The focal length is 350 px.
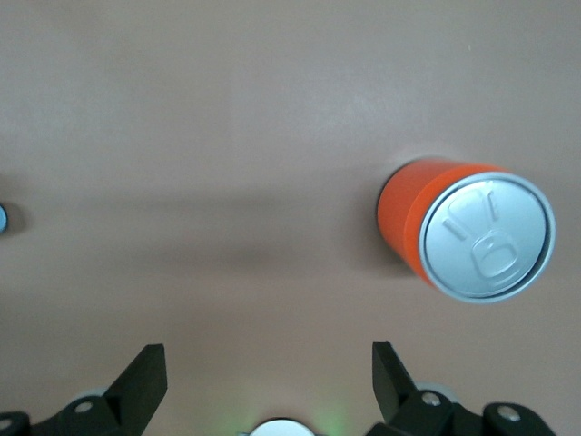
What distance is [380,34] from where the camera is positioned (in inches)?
22.39

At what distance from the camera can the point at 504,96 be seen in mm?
581

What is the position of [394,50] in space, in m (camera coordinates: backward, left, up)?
(-0.573, -0.167, 0.277)

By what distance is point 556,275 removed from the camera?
2.088 ft

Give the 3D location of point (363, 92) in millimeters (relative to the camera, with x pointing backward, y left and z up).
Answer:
(-587, -119, 213)

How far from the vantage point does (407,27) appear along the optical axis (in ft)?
1.856

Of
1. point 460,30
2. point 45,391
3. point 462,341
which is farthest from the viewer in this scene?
point 45,391

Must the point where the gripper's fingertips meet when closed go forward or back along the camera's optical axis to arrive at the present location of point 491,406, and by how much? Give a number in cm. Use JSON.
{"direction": "back", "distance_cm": 6.5}

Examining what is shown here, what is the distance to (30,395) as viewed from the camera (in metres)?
0.725

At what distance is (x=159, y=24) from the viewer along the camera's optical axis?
22.69 inches

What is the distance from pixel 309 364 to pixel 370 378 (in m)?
0.126

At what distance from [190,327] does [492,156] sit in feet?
2.085

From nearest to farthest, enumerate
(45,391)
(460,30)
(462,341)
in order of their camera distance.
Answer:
1. (460,30)
2. (462,341)
3. (45,391)

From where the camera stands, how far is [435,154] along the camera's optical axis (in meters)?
0.605

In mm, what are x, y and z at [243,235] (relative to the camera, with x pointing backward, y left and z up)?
(-643, 89, -30)

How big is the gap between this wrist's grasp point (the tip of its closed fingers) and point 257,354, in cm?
56.7

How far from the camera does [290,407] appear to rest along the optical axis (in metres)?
0.710

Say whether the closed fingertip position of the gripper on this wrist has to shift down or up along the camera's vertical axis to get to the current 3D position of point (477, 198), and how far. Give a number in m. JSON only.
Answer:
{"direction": "up", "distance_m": 0.085}

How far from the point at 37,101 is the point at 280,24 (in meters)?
0.441

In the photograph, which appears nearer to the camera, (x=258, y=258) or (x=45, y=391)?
(x=258, y=258)

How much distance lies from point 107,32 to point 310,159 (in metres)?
0.399

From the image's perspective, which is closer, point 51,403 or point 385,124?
point 385,124

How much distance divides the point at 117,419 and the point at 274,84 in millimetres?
559

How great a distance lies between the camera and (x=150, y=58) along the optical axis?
58.7 centimetres

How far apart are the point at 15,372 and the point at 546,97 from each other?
1125 millimetres

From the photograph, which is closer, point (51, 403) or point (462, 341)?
point (462, 341)

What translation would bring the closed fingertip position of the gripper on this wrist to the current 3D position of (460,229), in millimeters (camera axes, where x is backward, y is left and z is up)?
(-267, -218, 48)
